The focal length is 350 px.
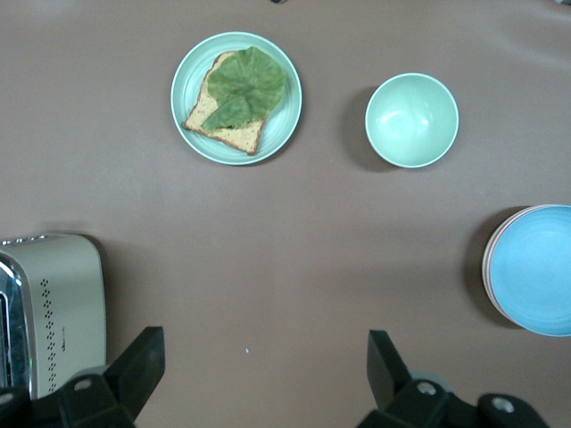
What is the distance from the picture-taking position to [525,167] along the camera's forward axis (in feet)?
1.802

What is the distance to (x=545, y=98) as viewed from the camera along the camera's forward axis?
1.785 feet

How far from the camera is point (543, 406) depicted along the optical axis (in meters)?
0.567

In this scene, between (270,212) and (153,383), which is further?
(270,212)

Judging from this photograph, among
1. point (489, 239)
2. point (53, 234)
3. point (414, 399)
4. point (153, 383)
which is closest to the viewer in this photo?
point (414, 399)

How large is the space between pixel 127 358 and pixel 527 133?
63.8 cm

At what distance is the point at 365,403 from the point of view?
568 millimetres

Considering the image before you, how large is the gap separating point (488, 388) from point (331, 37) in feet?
2.048

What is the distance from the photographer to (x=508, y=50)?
541mm

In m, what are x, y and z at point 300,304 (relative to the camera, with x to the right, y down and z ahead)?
(0.019, 0.140, 0.559)

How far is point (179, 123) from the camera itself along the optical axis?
53.0 centimetres

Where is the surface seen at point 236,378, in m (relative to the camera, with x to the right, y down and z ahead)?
(-0.085, 0.264, 0.566)

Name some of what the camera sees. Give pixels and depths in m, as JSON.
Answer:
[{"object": "blue plate", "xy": [537, 267], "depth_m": 0.545}]

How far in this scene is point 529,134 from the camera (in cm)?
54.7

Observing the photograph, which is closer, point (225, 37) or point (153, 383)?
point (153, 383)

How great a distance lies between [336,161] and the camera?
55.0 cm

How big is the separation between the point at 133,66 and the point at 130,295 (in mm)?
367

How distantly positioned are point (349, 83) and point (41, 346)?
0.551 meters
